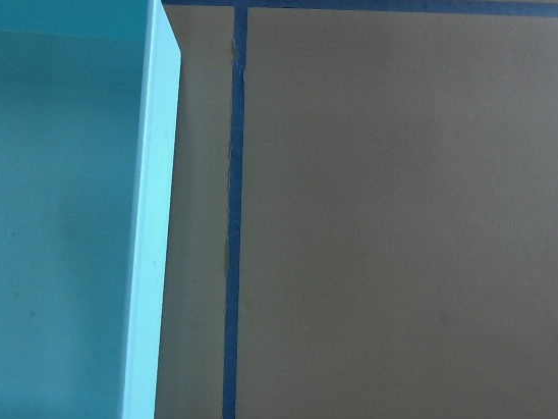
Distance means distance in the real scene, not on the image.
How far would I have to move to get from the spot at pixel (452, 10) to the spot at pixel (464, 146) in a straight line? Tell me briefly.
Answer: Somewhere around 103 mm.
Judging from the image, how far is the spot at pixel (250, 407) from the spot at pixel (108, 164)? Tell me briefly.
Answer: Approximately 213 mm.
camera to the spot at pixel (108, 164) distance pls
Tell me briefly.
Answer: Close to 357 mm.
